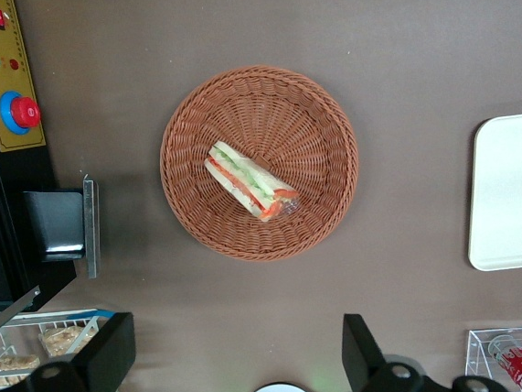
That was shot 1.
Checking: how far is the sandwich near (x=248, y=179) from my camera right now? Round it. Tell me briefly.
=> Approximately 19 inches.
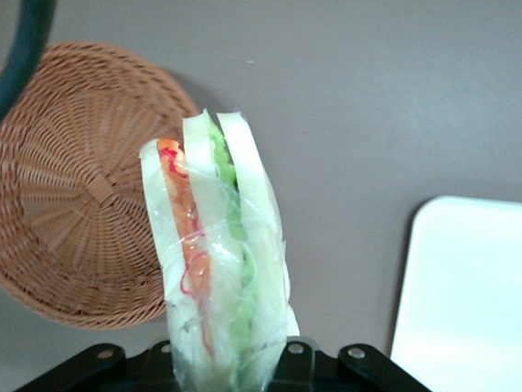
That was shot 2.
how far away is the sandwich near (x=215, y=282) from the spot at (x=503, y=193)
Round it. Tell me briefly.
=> Roughly 14 inches.
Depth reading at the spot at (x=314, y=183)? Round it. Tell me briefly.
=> Somewhere near 15 inches.
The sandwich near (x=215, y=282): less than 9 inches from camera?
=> yes
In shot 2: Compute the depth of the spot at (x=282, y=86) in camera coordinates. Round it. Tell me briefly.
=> Roughly 15 inches.
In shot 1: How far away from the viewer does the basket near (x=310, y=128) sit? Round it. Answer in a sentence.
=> The depth is 22 inches.
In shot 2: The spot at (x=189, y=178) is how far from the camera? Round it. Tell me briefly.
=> Maybe 6 inches.
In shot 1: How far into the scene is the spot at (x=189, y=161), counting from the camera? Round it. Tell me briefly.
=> 22 inches from the camera.
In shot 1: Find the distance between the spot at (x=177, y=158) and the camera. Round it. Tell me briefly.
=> Somewhere near 21 inches.
